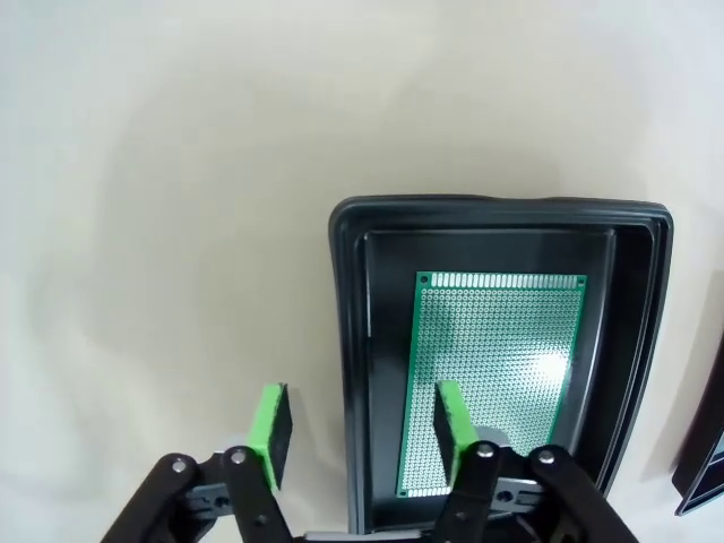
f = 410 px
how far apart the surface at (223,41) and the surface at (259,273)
Approximately 94 millimeters
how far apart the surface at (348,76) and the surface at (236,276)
Approximately 90 millimeters
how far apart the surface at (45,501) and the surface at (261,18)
Approximately 322 millimeters
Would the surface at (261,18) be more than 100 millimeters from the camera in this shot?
Yes
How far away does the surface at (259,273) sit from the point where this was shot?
Approximately 159 millimeters
